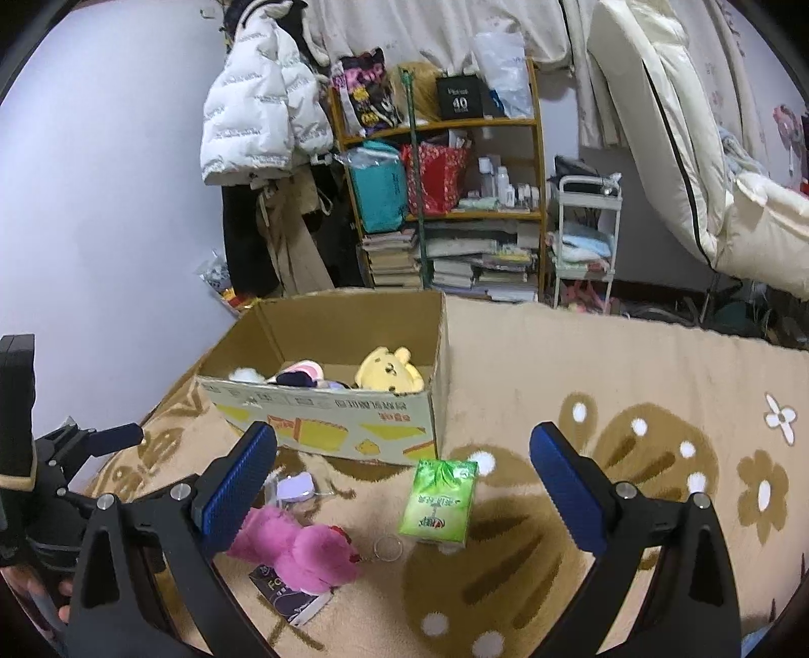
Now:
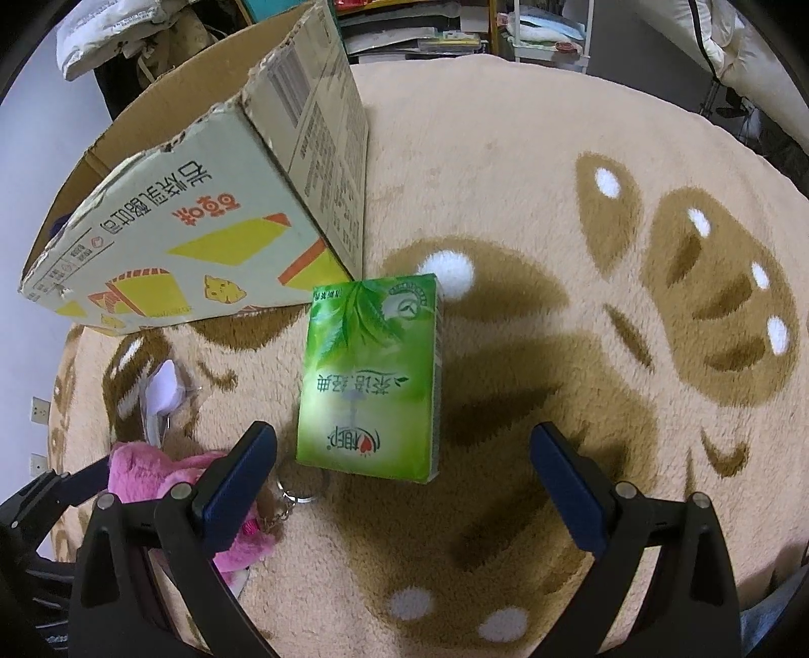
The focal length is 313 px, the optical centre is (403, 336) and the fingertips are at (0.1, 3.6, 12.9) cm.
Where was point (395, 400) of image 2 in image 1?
[453, 508]
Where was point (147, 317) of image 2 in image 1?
[298, 443]
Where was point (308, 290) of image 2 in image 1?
[415, 459]
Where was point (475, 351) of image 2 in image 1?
[489, 498]
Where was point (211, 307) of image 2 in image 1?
[350, 453]
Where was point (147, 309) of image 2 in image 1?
[305, 440]
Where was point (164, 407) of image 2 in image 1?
[291, 498]
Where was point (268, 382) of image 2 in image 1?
[377, 500]
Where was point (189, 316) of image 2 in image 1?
[328, 452]
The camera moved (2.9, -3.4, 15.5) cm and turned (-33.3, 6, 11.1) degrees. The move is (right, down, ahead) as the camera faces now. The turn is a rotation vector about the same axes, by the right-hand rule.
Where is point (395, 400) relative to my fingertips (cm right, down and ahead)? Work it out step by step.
Same point in image 1: (453, 508)
Lens distortion: too large to triangulate
Estimated depth ≈ 10.3 cm
Right of the camera = (x - centre x) * depth / focal length = (395 - 403) * 10.3 / 313 = -0.3 cm
Down from the camera = (y - centre y) * depth / focal length = (400 - 336) * 10.3 / 313 = 2.1 cm
From the fingertips = (right, down, depth) - fingertips = (-0.3, 2.1, 10.3) - (0.1, 3.6, 12.9) = (-0.4, -1.5, -2.6) cm
Between the fingers? no
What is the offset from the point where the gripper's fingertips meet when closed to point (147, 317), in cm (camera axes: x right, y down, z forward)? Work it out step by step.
Same point in image 1: (298, 443)
Lens distortion: too large to triangulate
Estimated depth ≈ 15.3 cm
Right of the camera ≈ -16.7 cm
Down from the camera ≈ -1.2 cm
From the fingertips = (right, down, depth) - fingertips = (-16.7, -1.2, 15.3) - (0.1, 3.6, 12.9) = (-16.8, -4.8, 2.4) cm
Between the fingers? no
